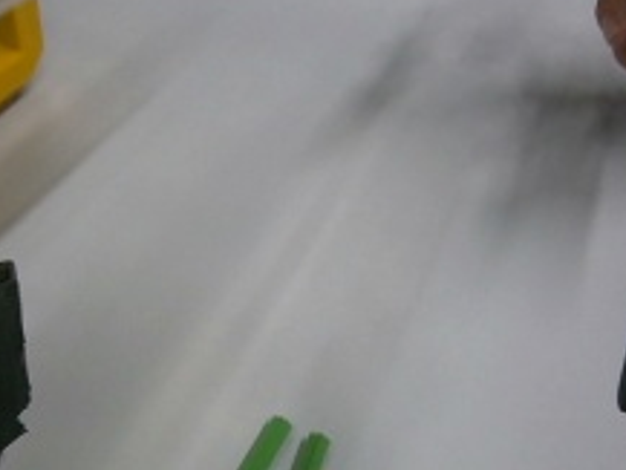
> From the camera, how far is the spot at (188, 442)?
Approximately 18.8 cm.
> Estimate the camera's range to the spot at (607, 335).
Approximately 25.0 cm.
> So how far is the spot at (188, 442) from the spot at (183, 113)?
Approximately 15.5 cm.
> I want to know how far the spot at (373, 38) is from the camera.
Approximately 35.5 cm.
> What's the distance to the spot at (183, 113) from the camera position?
Approximately 28.5 cm.
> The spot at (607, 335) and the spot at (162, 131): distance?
Approximately 20.1 cm.
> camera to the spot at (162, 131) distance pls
Approximately 27.5 cm.
